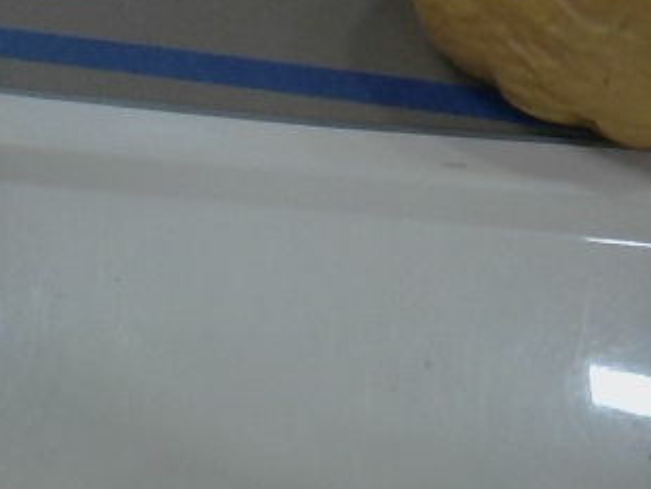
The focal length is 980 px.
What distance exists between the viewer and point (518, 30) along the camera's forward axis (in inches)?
9.01

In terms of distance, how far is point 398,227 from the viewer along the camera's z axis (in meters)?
0.23

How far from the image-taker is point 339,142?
242mm

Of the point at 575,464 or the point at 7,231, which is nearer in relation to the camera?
the point at 575,464

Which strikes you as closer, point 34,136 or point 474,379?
point 474,379

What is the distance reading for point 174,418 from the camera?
0.672 ft

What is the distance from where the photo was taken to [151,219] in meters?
0.23

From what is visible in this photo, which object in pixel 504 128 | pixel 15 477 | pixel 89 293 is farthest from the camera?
pixel 504 128

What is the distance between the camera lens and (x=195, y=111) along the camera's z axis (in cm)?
25.0

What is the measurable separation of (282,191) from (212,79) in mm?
42

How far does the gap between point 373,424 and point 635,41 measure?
3.78 inches

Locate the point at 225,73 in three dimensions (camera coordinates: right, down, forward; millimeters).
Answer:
(-26, -44, 259)

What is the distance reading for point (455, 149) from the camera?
0.24 metres

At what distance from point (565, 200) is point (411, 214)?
3.6cm

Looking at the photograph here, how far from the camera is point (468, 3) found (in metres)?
0.23

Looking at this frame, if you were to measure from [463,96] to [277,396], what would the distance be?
97 millimetres

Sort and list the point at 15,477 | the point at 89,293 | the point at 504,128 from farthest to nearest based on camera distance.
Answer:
the point at 504,128 > the point at 89,293 > the point at 15,477

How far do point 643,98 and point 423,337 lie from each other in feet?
0.23

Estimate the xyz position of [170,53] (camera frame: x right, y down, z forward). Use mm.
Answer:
(-41, -49, 261)

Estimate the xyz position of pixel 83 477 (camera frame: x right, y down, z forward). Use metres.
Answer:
(-0.050, 0.048, 0.197)

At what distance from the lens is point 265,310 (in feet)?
0.72

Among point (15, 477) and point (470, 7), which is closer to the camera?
point (15, 477)

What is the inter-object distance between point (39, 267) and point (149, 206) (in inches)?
1.16
